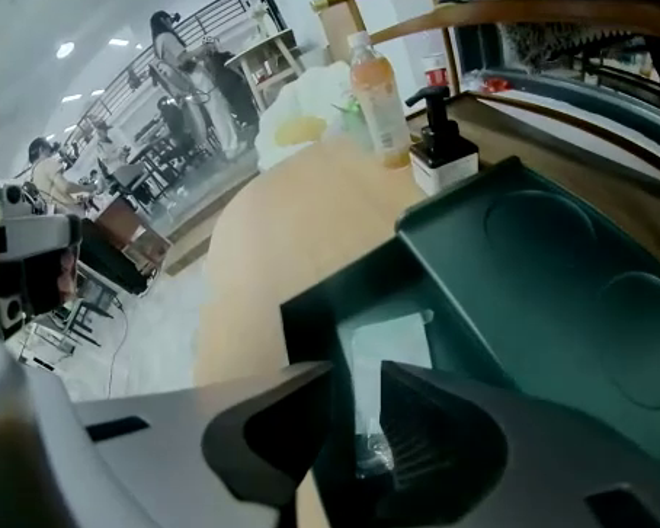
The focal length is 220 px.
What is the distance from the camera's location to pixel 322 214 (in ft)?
1.224

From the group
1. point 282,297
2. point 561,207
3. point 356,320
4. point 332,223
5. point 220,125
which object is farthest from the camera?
point 220,125

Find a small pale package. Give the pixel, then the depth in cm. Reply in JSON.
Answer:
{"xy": [387, 346], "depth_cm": 19.6}

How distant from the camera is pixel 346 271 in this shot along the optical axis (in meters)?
0.198

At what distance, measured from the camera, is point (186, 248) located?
5.391 feet

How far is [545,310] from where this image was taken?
3.61 inches

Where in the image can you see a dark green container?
(583,281)

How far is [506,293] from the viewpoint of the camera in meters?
0.110

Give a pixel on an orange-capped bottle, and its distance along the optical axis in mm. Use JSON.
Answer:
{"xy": [377, 98], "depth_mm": 267}

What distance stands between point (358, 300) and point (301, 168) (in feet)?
1.505

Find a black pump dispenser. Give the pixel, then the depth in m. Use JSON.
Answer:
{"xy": [439, 144], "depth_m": 0.220}

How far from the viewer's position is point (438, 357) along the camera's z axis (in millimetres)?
169

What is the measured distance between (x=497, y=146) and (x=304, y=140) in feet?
3.916

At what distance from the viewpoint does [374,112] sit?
0.288 metres

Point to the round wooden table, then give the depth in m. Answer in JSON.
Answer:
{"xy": [279, 252], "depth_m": 0.361}

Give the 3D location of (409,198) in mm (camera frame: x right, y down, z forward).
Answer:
(115, -97, 301)

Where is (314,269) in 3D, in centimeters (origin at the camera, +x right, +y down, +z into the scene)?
(-2.1, 0.8, 30.0)

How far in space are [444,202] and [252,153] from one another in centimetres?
221.1

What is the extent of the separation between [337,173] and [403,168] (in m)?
0.145

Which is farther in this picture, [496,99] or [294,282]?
[496,99]

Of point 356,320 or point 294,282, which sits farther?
point 294,282

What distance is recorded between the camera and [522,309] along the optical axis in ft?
0.327
